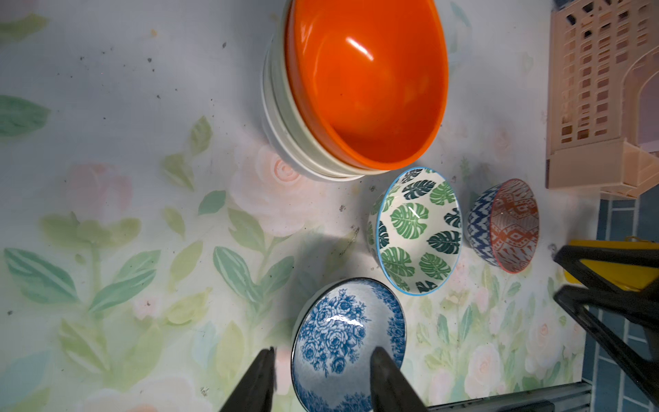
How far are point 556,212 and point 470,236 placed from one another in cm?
31.9

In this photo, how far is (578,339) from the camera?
0.532m

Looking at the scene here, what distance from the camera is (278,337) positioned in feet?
0.747

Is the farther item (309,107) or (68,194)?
(68,194)

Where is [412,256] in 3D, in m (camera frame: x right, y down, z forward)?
(0.109, 0.042, 0.277)

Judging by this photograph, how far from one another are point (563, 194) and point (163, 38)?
0.704 m

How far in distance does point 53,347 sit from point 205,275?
0.335 ft

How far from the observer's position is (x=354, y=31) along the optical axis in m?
0.161

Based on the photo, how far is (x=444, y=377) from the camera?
33.6 cm

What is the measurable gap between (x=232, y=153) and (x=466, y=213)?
1.091 ft

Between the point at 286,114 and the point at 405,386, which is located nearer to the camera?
the point at 405,386

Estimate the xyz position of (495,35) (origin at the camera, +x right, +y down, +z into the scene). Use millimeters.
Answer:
(277, -275, 368)

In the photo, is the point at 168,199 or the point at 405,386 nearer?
the point at 405,386

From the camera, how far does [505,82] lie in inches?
15.09

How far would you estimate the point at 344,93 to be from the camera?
0.567ft

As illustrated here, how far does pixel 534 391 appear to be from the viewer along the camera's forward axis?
17.62 inches

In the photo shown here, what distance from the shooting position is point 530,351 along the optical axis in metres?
0.441
